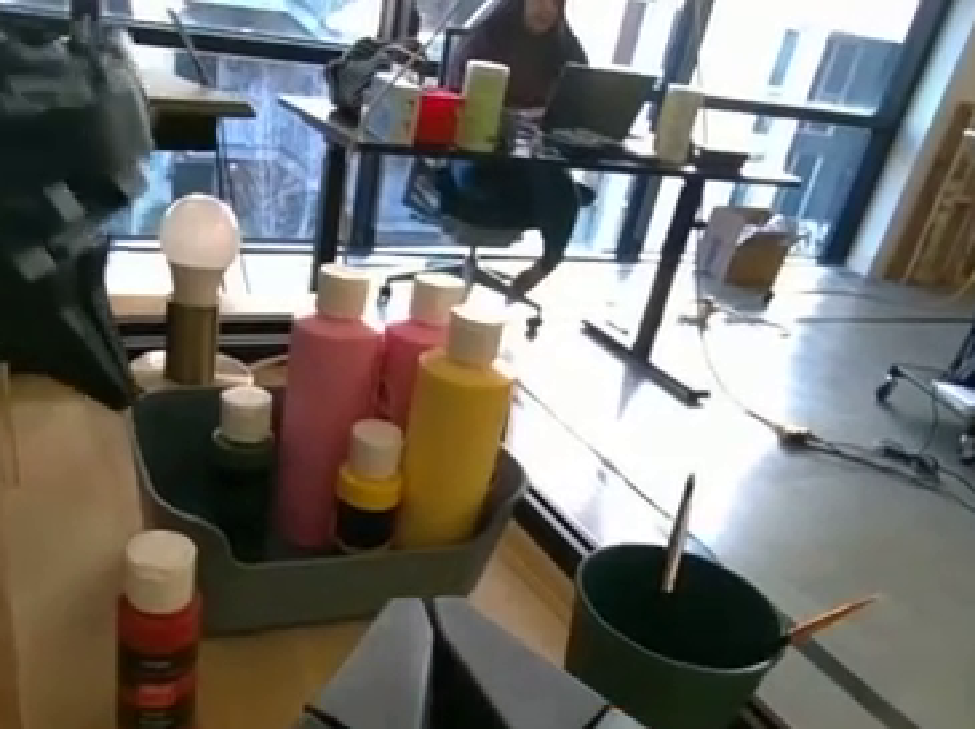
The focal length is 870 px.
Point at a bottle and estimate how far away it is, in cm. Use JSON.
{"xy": [463, 391], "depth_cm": 42.5}
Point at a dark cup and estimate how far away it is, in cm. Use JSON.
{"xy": [653, 666], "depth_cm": 31.4}
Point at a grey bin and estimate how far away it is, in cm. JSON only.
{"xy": [297, 588], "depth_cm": 43.5}
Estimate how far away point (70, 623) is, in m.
0.439
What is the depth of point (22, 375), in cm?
67.8
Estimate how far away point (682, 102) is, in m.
2.576
